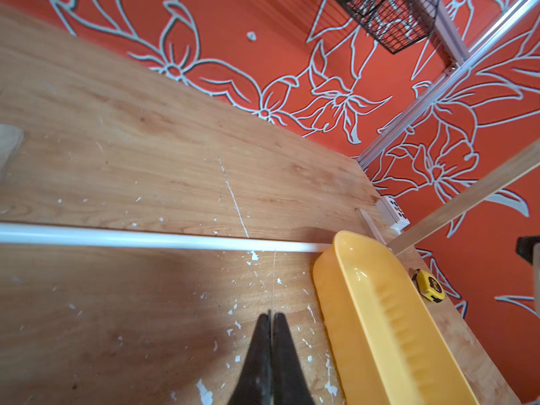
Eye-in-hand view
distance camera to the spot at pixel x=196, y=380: 0.190 meters.
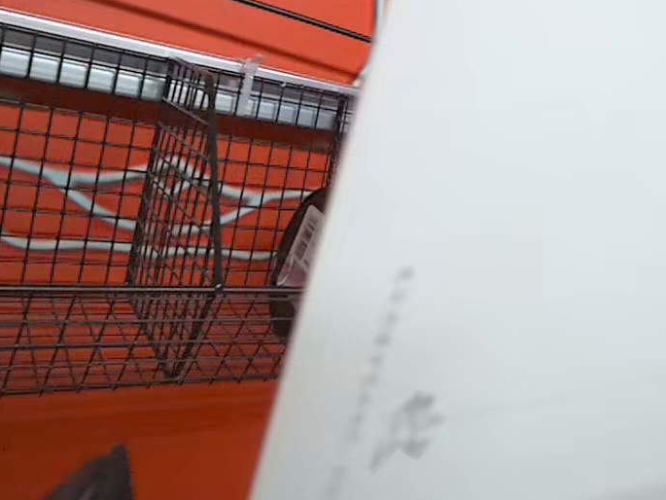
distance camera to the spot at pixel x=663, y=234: 0.082 meters.
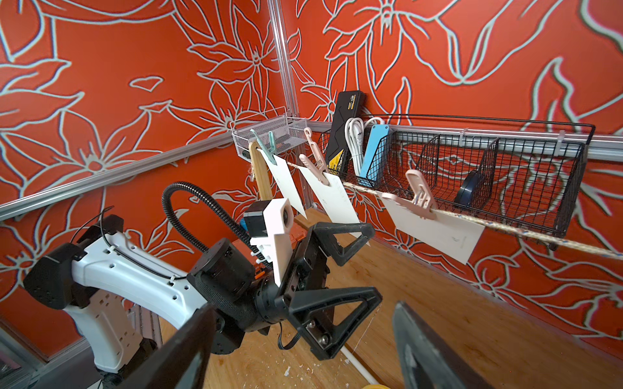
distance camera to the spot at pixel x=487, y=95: 0.441 meters.
